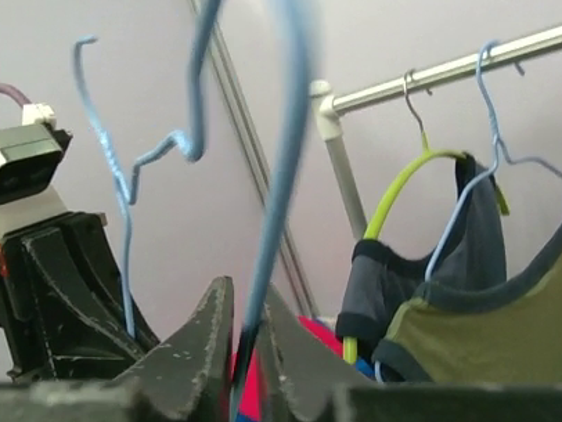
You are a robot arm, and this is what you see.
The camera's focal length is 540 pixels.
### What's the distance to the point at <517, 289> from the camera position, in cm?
44.5

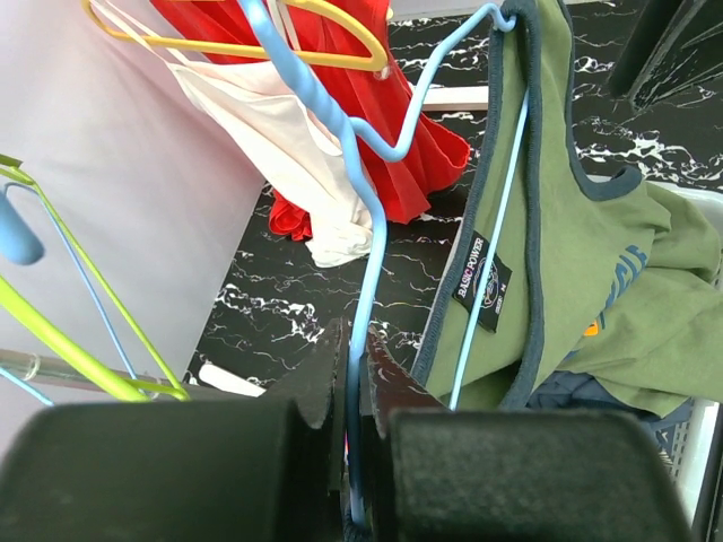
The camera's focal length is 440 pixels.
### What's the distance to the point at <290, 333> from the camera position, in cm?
71.0

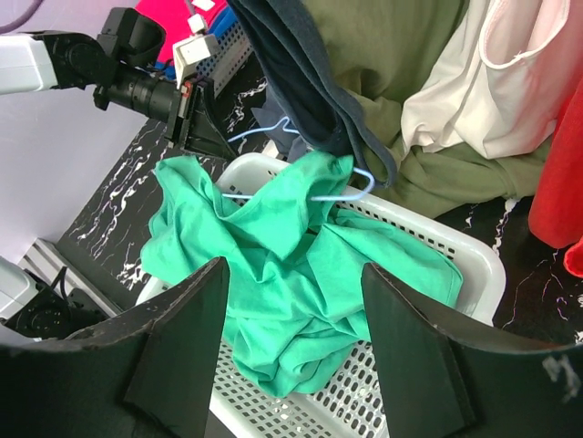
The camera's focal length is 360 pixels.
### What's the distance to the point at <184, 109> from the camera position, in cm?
47.4

